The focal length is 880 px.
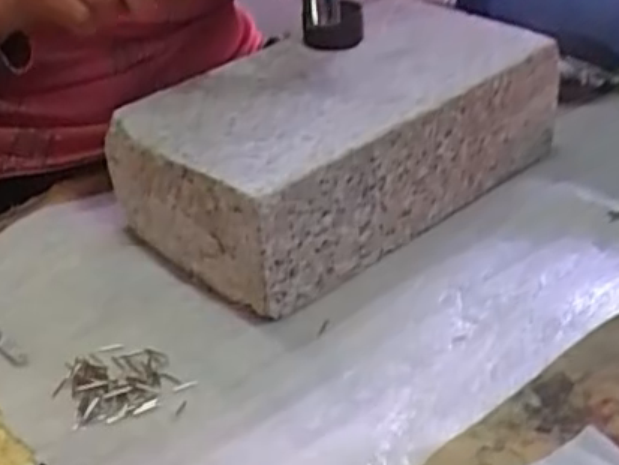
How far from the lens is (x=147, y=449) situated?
0.386m

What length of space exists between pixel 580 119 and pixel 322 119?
239mm

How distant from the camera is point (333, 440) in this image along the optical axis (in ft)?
1.197

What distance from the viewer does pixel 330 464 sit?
1.144 feet

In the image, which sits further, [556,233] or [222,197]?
[556,233]

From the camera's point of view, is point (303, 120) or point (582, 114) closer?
point (303, 120)

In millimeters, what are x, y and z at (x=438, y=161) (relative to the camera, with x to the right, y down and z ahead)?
(73, -40, 500)

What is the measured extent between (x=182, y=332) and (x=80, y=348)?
0.053 m

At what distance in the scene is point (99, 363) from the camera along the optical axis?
438 mm

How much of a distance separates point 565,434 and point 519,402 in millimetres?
25

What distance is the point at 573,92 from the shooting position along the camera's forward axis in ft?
2.074

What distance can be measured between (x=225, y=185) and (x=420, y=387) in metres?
0.133

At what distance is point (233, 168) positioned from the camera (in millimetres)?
437

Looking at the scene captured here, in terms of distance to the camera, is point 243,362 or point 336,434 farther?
point 243,362

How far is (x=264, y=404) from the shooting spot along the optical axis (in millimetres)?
399

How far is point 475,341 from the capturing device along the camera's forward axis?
0.413m

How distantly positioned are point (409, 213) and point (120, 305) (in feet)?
0.558

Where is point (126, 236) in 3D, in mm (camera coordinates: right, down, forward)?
(-111, 2, 530)

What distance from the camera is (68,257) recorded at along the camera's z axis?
518 millimetres

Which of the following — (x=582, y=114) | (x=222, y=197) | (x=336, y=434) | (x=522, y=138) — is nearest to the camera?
(x=336, y=434)

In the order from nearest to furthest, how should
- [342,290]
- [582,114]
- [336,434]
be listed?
1. [336,434]
2. [342,290]
3. [582,114]

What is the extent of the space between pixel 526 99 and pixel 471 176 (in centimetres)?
5.8

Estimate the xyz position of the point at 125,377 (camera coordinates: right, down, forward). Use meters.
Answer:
(-0.091, 0.071, 0.429)
